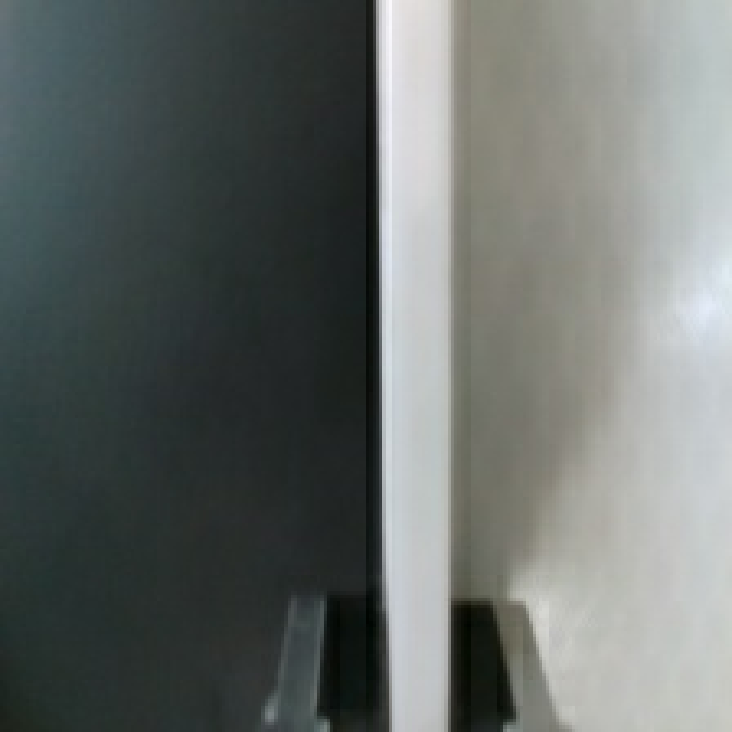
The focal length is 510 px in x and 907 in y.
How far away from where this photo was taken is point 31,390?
10.8 cm

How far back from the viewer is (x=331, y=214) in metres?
0.10

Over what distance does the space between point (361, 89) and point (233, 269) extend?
1.24 inches

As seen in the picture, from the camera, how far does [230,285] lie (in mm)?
102

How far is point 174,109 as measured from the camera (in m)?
0.10

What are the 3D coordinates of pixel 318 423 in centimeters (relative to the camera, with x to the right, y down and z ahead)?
(-1.1, 0.7, 10.4)

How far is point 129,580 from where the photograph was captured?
0.11 m

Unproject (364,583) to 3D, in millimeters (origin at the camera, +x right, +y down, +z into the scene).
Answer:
(-1, 26, 107)

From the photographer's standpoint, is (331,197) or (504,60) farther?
(331,197)

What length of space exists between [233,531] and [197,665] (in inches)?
0.78

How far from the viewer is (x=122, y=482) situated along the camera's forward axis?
4.29 inches

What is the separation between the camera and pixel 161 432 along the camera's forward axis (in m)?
0.11

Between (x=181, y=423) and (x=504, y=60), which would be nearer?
(x=504, y=60)

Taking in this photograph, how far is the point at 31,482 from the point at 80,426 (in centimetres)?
1.4

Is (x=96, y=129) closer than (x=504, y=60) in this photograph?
No

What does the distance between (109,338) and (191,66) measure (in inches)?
1.39

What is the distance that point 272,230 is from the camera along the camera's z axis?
0.10 metres

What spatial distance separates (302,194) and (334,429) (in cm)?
2.7

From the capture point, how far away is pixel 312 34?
95 mm

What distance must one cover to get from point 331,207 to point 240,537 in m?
0.04

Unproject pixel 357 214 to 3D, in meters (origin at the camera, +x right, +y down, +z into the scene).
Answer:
(-0.003, -0.016, 0.098)
